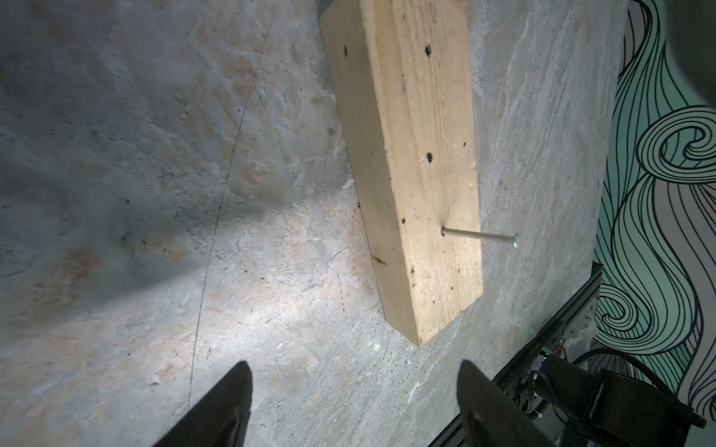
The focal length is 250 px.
How far sideways must you move the gripper to be aligned with the wooden block? A rough figure will do.
Right 3 cm
Looking through the wrist camera, do I go up or down to face the wooden block head-on?
Up
What's the depth to the wooden block? A rough figure will do.
14 cm
